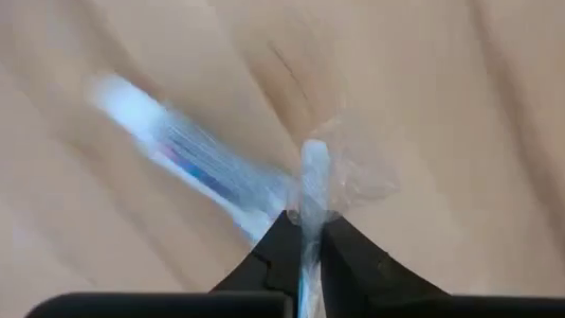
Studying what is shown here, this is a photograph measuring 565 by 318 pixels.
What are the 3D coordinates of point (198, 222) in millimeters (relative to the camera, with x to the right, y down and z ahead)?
(-42, 31, 171)

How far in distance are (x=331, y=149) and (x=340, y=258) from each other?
85 millimetres

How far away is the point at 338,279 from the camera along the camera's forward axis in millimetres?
78

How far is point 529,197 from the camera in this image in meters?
0.163

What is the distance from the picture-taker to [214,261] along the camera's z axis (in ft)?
0.583

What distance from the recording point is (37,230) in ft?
0.573

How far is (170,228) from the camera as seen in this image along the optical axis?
172 millimetres

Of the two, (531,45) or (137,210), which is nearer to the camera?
(531,45)

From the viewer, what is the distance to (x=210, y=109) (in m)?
0.154

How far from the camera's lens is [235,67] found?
14.8 cm

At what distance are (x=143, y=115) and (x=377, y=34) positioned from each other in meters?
0.107

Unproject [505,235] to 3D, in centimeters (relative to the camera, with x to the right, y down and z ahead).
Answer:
(11.0, 3.8, 16.9)

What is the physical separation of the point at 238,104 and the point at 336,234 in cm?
8.6

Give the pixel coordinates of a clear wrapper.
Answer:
(194, 163)

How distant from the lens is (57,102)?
154mm

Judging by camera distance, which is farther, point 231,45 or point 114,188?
point 114,188

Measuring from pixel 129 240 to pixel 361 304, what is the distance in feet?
0.480
